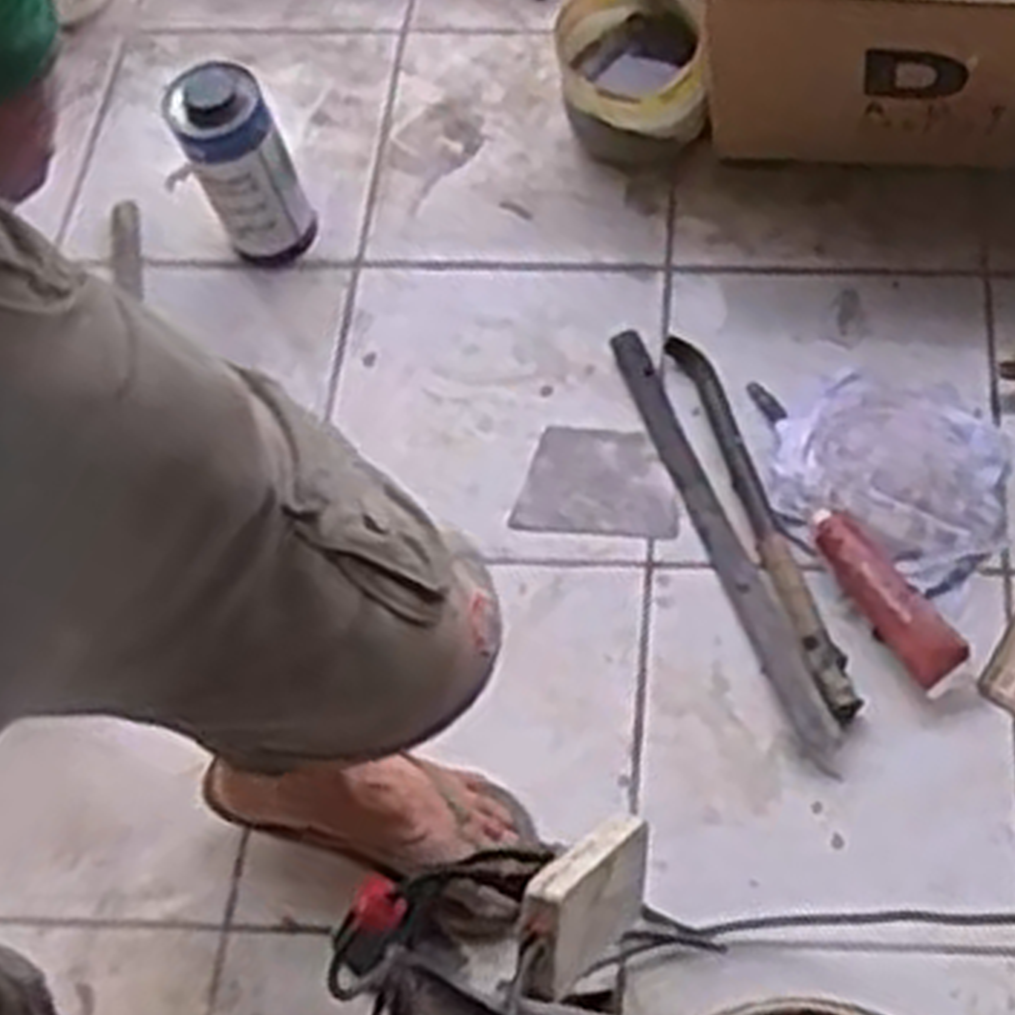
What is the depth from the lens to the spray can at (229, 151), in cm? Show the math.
Opposite edges: (193, 65), (279, 266)
Real size across the line of sight ≈ 21.1 cm
Size in pixels = sqrt((279 - 193)^2 + (266 - 65)^2) = 219 px
Focal length ≈ 1610 px
Depth = focal length * real size / size in pixels = 1610 * 21.1 / 219 = 155.1 cm
